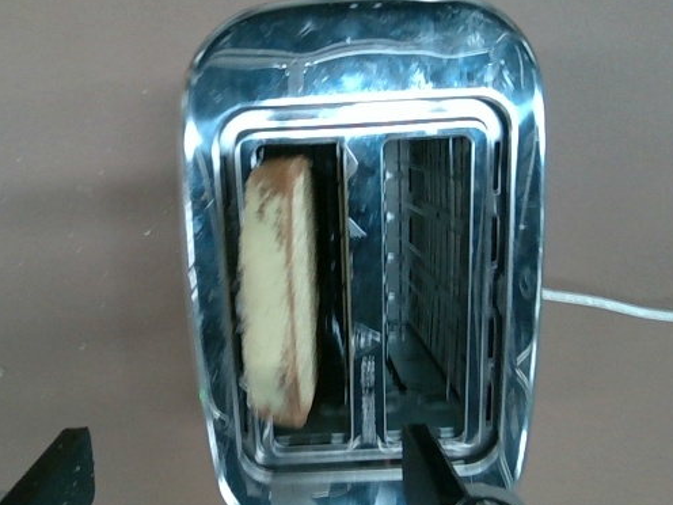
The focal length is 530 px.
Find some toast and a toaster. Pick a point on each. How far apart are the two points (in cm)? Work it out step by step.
Toast: pixel (281, 323), depth ≈ 20.3 cm
Toaster: pixel (360, 46), depth ≈ 19.9 cm
Gap across the image ≈ 11.0 cm
Depth gap = 20.3 - 19.9 = 0.4 cm
Distance = sqrt(gap across the image^2 + depth gap^2) = sqrt(11.0^2 + 0.4^2) = 11.0 cm
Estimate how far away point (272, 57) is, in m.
0.202
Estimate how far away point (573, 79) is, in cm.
37.6
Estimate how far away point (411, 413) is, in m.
0.265
